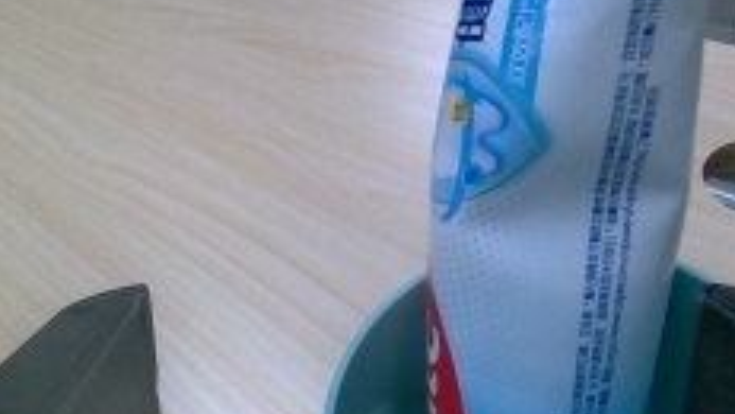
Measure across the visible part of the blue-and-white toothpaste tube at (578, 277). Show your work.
Physical span: about 4.2 cm
Edges: (432, 262), (666, 286)
Span in pixels = sqrt((666 - 432)^2 + (286 - 262)^2) = 235 px
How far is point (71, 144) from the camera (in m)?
0.38
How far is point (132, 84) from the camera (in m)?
0.41
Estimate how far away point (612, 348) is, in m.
0.12
